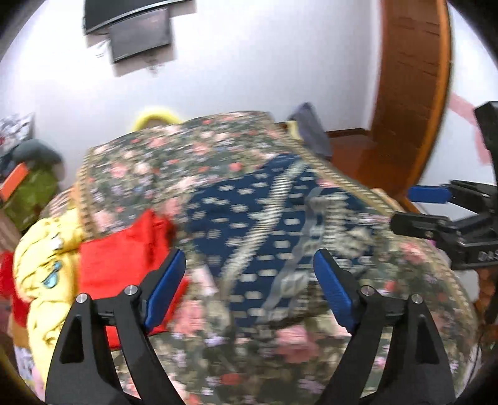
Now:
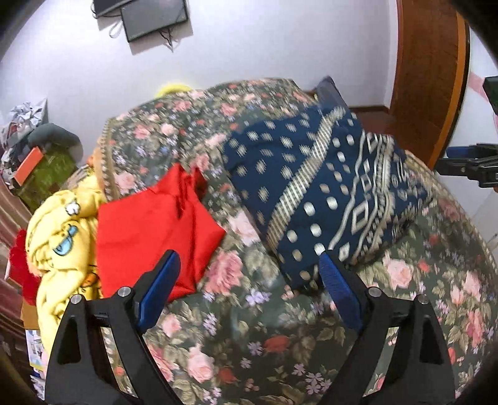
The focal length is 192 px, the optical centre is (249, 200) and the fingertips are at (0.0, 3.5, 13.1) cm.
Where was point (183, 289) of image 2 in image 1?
[156, 327]
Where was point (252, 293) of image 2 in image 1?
[213, 336]
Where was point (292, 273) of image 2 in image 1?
[242, 326]
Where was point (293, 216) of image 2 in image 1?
[237, 281]
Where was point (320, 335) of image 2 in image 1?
[268, 374]
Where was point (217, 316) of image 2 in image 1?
[186, 353]
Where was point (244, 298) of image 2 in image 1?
[207, 340]
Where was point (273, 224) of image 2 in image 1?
[224, 288]
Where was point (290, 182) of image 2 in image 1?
[237, 253]
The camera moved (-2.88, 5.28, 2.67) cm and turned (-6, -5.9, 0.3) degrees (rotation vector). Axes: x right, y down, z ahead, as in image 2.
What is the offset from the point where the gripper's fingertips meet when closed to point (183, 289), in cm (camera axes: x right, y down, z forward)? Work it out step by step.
In image 1: (156, 327)
Lens distortion: too large to triangulate
Depth by eye ~ 21.8 cm
Right of the camera ~ -8.5 cm
Down from the camera ~ 11.5 cm
Offset = (right, down, depth) - fingertips = (-8.5, 11.5, 21.8) - (0.0, 3.5, 13.1) = (-8.5, 8.0, 8.7) cm
Is that point where the fingertips would close? no
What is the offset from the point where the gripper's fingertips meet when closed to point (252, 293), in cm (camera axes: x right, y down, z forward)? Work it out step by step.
In image 1: (213, 336)
Lens distortion: too large to triangulate
Depth by eye ~ 19.0 cm
Right of the camera ~ 0.3 cm
Down from the camera ~ 10.0 cm
Offset = (right, down, depth) - fingertips = (0.3, 10.0, 19.0) - (0.0, 3.5, 13.1) = (0.3, 6.5, 5.9) cm
Is that point where the fingertips would close? no
